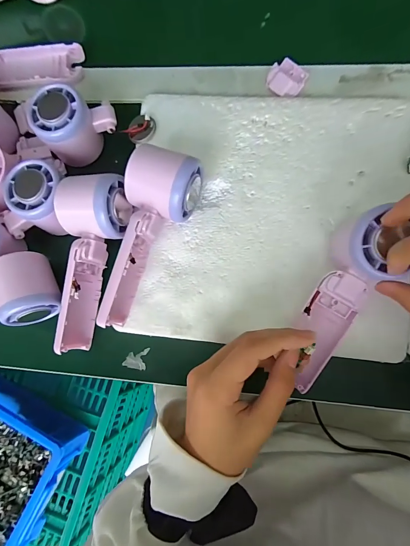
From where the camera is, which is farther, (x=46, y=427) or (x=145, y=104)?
(x=46, y=427)

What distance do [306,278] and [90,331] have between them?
0.704ft

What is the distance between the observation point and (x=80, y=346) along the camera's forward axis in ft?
0.948

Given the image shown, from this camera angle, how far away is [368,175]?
304 millimetres

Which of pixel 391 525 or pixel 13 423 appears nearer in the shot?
pixel 391 525

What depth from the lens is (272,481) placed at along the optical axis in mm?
302

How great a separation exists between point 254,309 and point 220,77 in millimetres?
253

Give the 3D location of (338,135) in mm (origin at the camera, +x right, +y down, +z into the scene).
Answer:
(128, -129, 314)

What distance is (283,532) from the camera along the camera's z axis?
0.246 m

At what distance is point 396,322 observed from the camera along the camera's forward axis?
27.0 cm

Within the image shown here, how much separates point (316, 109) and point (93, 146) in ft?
0.745

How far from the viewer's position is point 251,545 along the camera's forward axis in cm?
23.8

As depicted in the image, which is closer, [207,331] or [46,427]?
[207,331]

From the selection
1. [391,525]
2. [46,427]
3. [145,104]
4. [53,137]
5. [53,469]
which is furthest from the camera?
[46,427]

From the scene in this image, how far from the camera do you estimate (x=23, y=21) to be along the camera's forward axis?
0.418 meters

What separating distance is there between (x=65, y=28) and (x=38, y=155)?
0.677 ft

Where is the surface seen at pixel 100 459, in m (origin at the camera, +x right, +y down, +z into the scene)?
(-0.237, 0.423, 0.641)

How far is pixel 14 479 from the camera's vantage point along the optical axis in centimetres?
49.7

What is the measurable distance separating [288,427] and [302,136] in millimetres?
333

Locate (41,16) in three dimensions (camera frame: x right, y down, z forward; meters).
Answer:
(-0.203, -0.313, 0.410)

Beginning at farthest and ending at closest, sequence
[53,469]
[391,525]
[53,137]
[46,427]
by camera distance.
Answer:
[46,427] > [53,469] > [53,137] > [391,525]

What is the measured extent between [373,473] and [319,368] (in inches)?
5.56

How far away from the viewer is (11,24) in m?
0.420
